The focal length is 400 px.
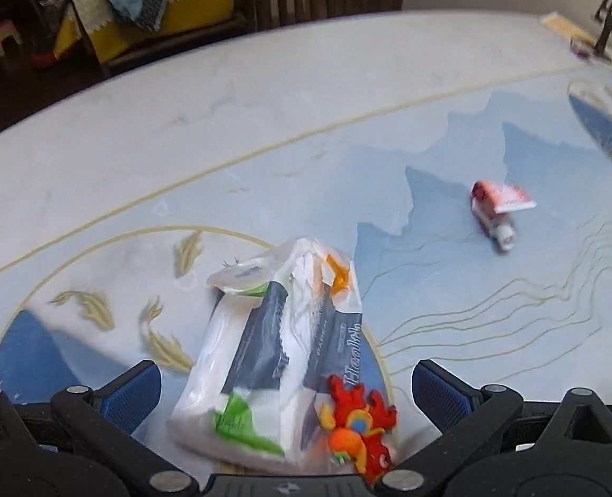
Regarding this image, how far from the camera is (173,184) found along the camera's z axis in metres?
0.271

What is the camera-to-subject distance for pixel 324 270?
0.597 ft

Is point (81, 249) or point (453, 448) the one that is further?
point (81, 249)

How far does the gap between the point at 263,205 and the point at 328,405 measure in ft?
0.460

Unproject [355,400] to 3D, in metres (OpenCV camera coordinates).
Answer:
(0.024, 0.071, 0.177)

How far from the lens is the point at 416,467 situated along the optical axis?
0.063 m

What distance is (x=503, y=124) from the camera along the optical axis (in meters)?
0.331

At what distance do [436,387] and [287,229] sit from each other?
0.156 meters

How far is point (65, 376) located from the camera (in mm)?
190

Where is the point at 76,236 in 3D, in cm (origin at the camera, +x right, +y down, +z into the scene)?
(-16.0, -1.0, 24.4)

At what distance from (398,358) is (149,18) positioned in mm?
1622

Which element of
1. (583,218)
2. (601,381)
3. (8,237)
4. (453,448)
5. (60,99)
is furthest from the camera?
(60,99)

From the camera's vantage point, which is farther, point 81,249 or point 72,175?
point 72,175

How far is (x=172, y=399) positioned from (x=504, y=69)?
1.546 ft

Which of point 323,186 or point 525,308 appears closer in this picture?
point 525,308

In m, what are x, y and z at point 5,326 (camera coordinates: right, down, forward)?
(-0.197, 0.049, 0.203)

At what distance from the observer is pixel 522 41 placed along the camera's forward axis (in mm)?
461

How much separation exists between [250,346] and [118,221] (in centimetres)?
15.6

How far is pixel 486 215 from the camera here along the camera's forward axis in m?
0.254

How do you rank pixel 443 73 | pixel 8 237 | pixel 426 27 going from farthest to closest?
pixel 426 27
pixel 443 73
pixel 8 237

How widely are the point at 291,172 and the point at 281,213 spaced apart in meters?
0.038

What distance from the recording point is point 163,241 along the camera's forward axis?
9.59 inches

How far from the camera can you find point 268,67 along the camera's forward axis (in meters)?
0.361
